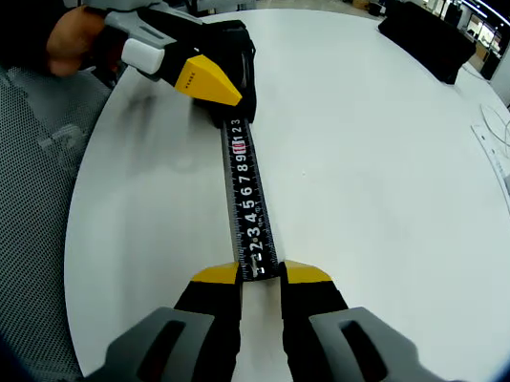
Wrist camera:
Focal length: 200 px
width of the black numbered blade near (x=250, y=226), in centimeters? About 2.5 cm.
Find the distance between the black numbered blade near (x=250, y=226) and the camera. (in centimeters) About 12.5 cm.
